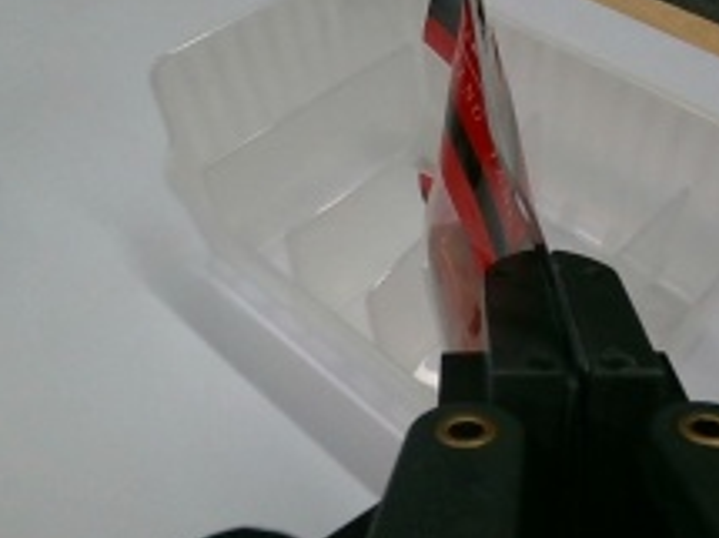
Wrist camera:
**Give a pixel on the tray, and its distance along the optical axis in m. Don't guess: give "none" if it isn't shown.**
(282,61), 0.35 meters

